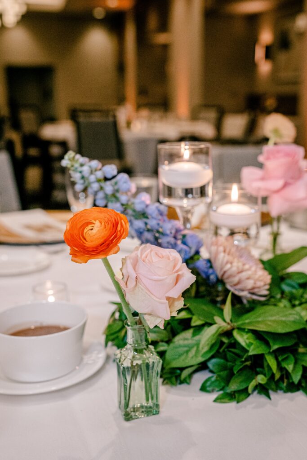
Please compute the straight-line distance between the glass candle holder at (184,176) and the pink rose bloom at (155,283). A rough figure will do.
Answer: I get 381 mm.
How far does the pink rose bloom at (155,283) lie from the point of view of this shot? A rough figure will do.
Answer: Estimated at 758 mm.
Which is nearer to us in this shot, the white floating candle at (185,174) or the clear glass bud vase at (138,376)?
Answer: The nearer one is the clear glass bud vase.
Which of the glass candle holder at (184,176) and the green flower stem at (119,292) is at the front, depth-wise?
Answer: The green flower stem is nearer.
